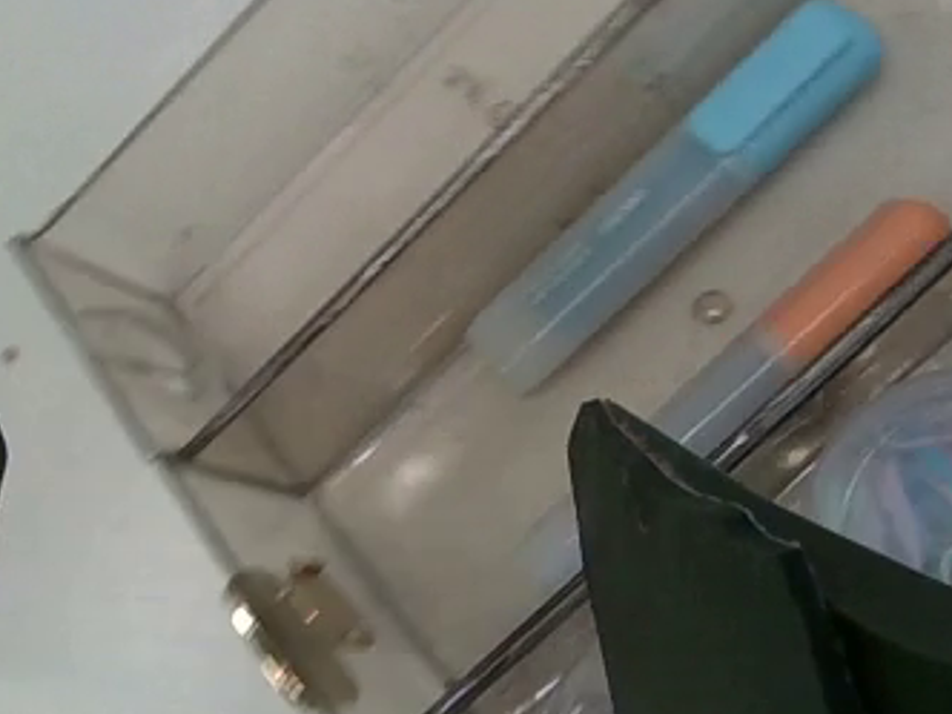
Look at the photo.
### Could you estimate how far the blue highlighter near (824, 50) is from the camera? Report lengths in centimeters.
The blue highlighter near (824, 50) sits 25.5 centimeters from the camera.

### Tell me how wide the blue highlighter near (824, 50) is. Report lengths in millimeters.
Width-wise, the blue highlighter near (824, 50) comes in at 22 millimeters.

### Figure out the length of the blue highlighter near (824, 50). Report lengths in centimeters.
The span of the blue highlighter near (824, 50) along its longest direction is 11.7 centimeters.

